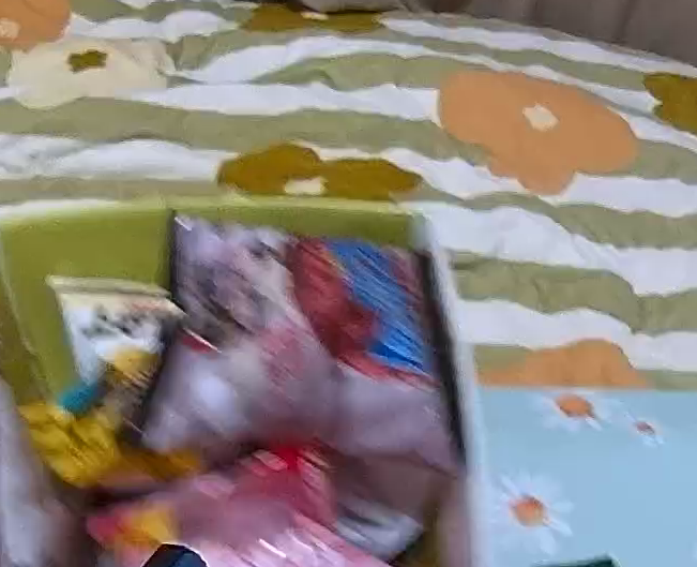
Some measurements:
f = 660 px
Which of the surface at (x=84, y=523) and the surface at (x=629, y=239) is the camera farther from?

The surface at (x=629, y=239).

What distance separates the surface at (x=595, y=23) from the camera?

Roughly 1252 millimeters.

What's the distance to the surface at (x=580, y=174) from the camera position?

Roughly 865 millimeters.

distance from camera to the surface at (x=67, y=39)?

Roughly 969 millimeters.

